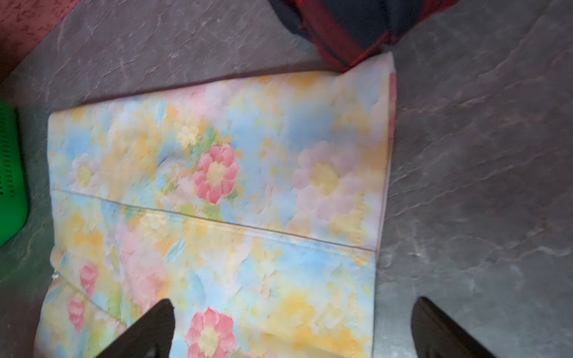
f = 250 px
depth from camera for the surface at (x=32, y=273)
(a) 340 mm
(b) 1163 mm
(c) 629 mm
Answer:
a
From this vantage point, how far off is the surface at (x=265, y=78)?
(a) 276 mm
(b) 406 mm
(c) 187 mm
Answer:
c
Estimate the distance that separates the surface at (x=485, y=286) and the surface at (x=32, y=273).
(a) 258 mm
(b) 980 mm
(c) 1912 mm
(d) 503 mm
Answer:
d
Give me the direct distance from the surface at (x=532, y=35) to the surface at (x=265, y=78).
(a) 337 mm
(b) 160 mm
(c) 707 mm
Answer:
b
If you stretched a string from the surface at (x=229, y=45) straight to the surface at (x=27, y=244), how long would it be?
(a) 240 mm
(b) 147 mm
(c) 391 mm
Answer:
c
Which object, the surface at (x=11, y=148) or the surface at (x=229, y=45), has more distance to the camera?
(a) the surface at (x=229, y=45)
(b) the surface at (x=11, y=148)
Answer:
b
